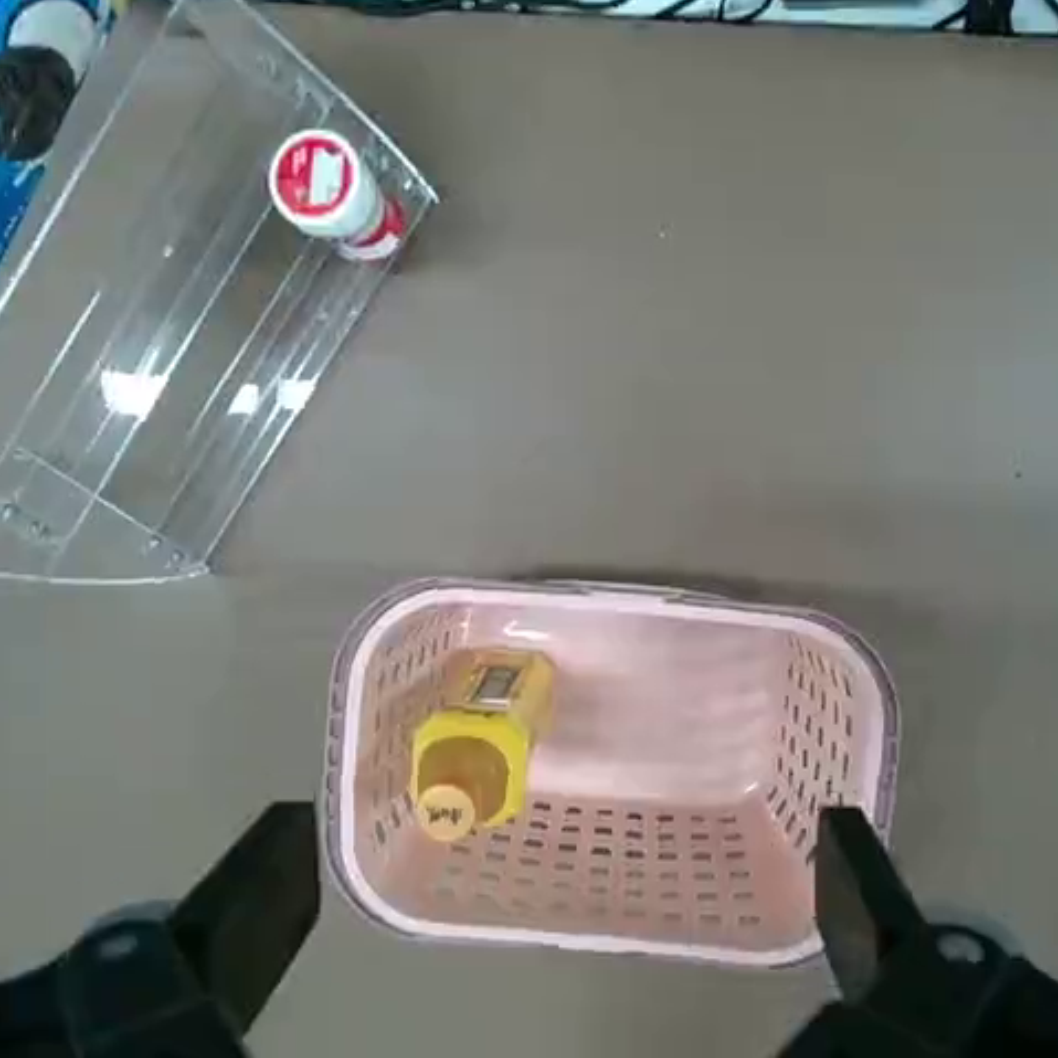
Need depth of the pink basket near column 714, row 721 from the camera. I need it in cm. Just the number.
61.6
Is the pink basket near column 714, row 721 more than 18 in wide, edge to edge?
nope
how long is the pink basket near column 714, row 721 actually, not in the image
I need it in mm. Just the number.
297
